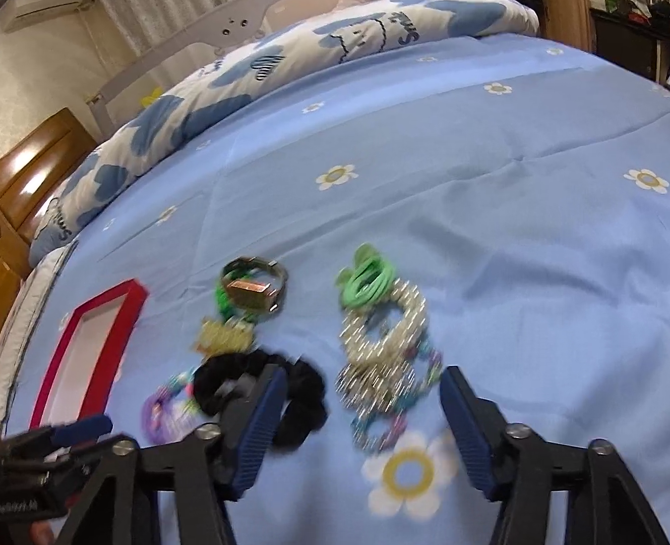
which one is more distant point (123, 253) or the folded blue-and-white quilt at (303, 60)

Seen from the camera, of point (123, 253) and the folded blue-and-white quilt at (303, 60) the further one is the folded blue-and-white quilt at (303, 60).

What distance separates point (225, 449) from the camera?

Relative to the camera, point (225, 449) sits at a depth of 0.071 metres.

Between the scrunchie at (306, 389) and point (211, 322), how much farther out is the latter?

The distance from the camera to point (211, 322) minus the distance to the scrunchie at (306, 389) comes out to 0.050 metres.

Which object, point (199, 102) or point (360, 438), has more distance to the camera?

Comparing how far point (199, 102) and point (360, 438) are from the camera, the farther is point (199, 102).

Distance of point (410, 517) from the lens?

Point (410, 517) sits 0.106 metres from the camera.

